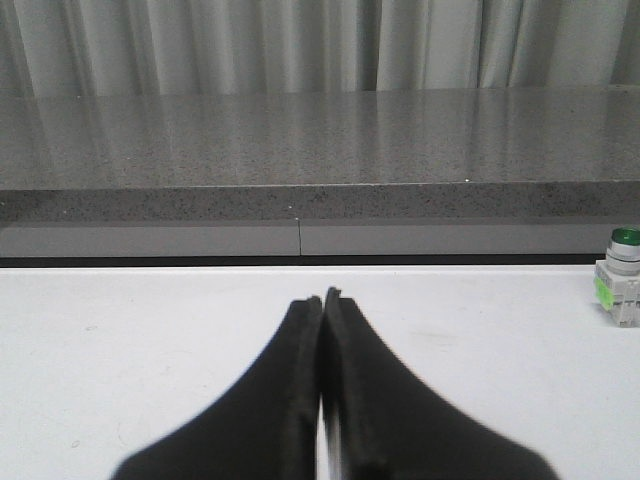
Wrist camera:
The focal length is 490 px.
### Using depth, how far is the spot at pixel [302, 450] from the spot at pixel [508, 167]?
20.5 inches.

### What's the distance to the spot at pixel [528, 270] from the camera position?
20.5 inches.

### Depth reading at the spot at pixel [302, 450]?
2.7 inches.

### What's the distance to the spot at pixel [348, 335] from the camera position?
3.9 inches.

### How do the spot at pixel [162, 80] and the spot at pixel [430, 417] compare, which is closer to the camera?
The spot at pixel [430, 417].

### Need depth of the spot at pixel [494, 226] from the camera.
20.5 inches.

### Could you estimate how far the spot at pixel [508, 167] is from the camera?
21.2 inches.

